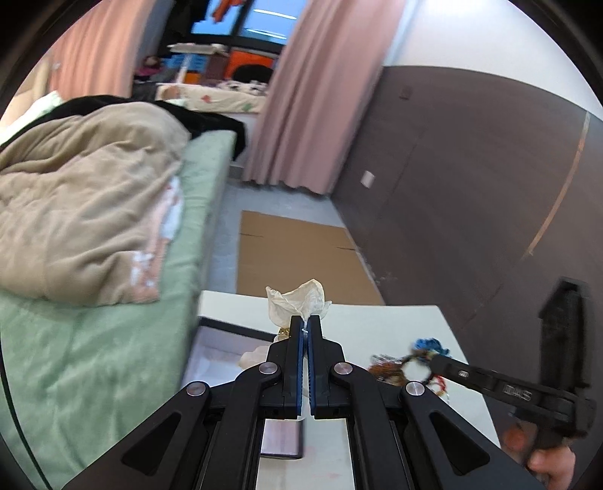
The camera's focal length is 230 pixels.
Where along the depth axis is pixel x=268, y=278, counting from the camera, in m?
0.992 m
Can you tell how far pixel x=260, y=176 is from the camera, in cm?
153.2 cm
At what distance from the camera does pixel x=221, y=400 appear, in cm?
6.4 cm
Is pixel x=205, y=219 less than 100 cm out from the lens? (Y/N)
Y
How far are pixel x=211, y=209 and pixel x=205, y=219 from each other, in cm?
9.5 cm
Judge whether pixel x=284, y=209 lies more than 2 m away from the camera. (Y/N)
N
